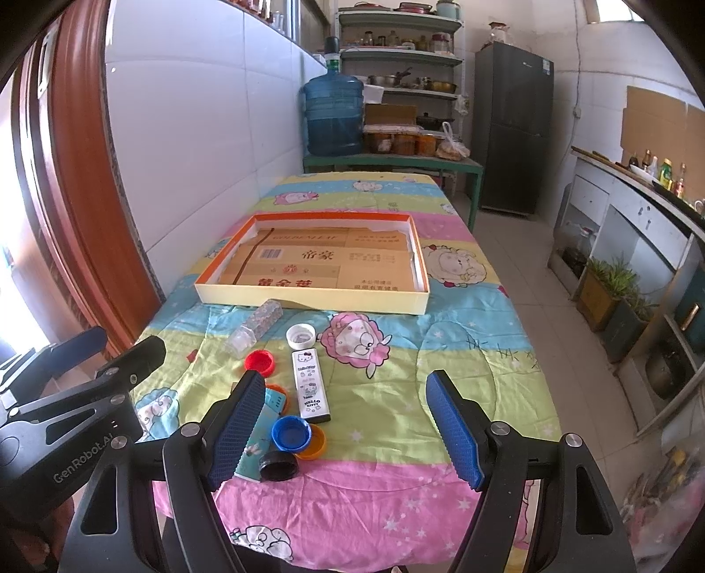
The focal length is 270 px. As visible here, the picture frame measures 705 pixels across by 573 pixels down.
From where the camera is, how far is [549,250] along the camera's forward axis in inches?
59.80

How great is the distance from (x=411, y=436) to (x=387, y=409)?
0.108ft

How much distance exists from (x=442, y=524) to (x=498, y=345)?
0.669ft

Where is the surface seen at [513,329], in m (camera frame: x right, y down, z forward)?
(0.205, 0.036, 0.294)

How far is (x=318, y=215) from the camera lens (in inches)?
19.14

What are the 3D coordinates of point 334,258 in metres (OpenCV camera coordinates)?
(-0.022, -0.063, 0.404)

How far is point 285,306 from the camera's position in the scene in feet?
1.083

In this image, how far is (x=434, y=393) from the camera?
0.104m

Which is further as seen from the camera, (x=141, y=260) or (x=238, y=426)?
(x=141, y=260)

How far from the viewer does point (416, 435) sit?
20.5 cm

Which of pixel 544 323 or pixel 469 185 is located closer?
pixel 544 323

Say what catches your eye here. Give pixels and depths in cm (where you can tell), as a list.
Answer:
- shallow orange-rimmed cardboard tray (309, 304): 32.3 cm
- red plastic cap (259, 362): 26.5 cm
- long white printed box (311, 385): 23.7 cm
- white plastic cap (301, 336): 28.8 cm
- clear ribbed bottle (254, 327)

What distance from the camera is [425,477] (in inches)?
6.88

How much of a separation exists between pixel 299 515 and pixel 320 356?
16.0 cm

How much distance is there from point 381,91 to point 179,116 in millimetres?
1314

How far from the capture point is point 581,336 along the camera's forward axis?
0.913 metres

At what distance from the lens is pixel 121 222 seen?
25.7 centimetres
